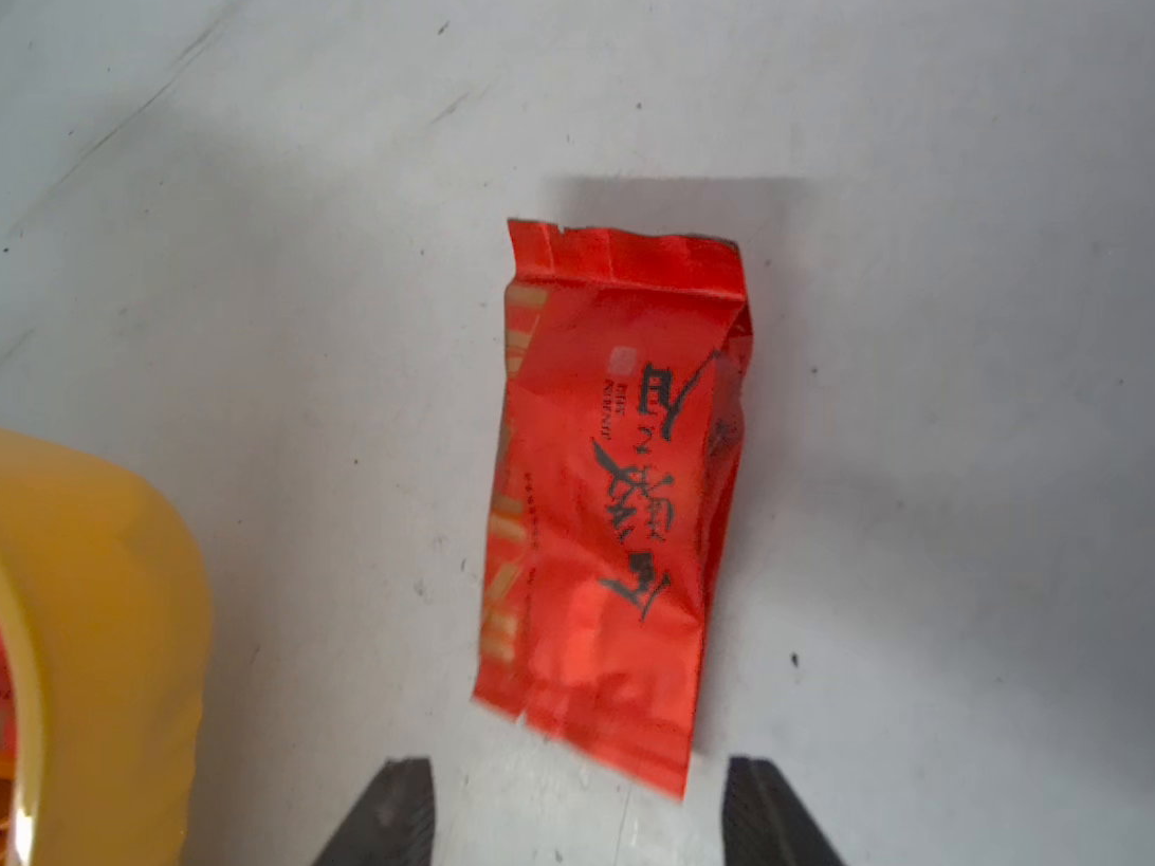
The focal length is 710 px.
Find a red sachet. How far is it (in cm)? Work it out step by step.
Pixel: (627, 312)
Edge pixels: (595, 756), (634, 234)
Span in pixels = √((634 - 595)² + (756 - 234)²) = 523 px
Physical span ≈ 10.4 cm
Depth = focal length · physical span / span in pixels = 710 · 10.4 / 523 = 14.1 cm
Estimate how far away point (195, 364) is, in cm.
24.0
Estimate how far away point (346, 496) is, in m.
0.20
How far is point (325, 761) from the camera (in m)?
0.20
